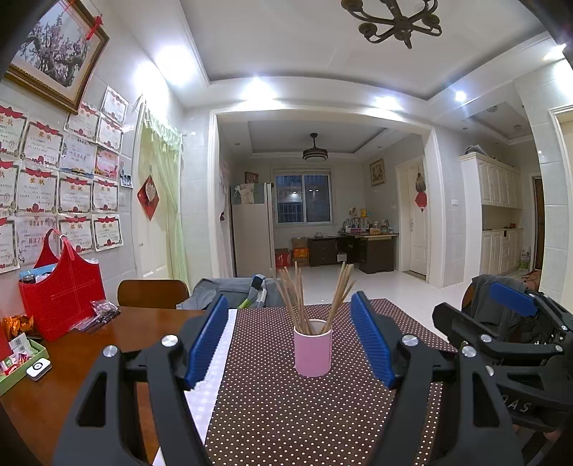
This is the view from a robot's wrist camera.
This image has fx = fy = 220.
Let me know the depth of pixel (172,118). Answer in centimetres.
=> Maybe 206.8cm.
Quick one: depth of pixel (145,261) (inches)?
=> Depth: 64.0in.
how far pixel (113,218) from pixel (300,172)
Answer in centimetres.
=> About 436.7cm, straight-line.
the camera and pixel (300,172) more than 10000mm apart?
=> nope
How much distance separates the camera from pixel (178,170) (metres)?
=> Roughly 2.419m from the viewpoint.
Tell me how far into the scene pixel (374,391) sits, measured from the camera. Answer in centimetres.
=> 33.5cm, roughly.
